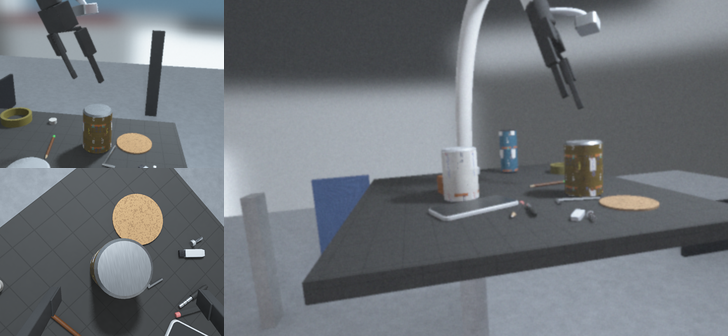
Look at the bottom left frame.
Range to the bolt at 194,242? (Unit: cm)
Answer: Maybe 35.2 centimeters.
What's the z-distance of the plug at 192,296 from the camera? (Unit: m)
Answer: Somewhere near 0.345 meters.
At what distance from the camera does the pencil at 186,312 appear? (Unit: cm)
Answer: Its depth is about 34.2 centimeters.
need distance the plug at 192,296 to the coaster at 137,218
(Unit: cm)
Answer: approx 17.5 centimeters
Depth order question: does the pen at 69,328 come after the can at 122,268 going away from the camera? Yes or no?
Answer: Yes.
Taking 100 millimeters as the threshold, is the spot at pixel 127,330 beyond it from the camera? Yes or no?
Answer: Yes.
